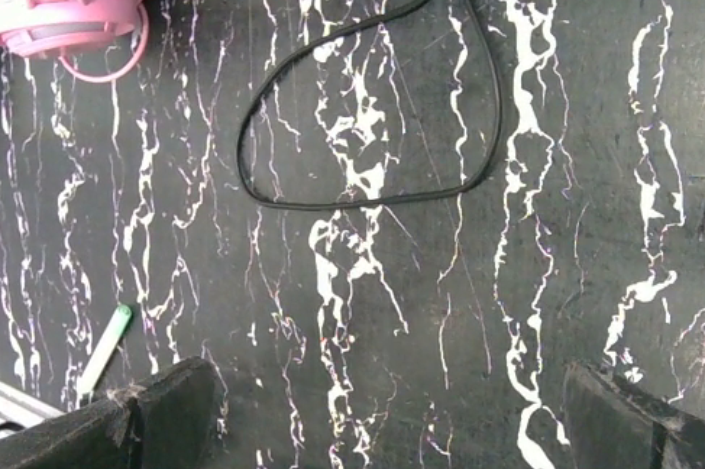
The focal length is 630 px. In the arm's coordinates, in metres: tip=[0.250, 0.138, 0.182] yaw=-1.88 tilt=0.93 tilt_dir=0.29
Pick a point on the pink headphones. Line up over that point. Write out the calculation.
Pink headphones: pixel (52, 2)
Where the gripper would land: (621, 289)
Offset right in the image: about -0.318 m
Offset up in the image: about 0.159 m
Image right, in the arm's axes = (cos(yaw), sin(yaw)) = (cos(-1.88), sin(-1.88)) = (-0.304, -0.953)
Image up, in the arm's axes = (-sin(yaw), cos(yaw)) = (0.953, -0.304)
Move = offset right * image right + offset up * image up = -0.318 * (-0.304, -0.953) + 0.159 * (0.953, -0.304) = (0.248, 0.255) m
New position = tip + move = (0.250, 0.138) + (0.248, 0.255) = (0.498, 0.393) m
Distance to move = sqrt(0.248^2 + 0.255^2) = 0.356 m
Lined up already (within 0.02 m)? 0.356 >= 0.02, so no
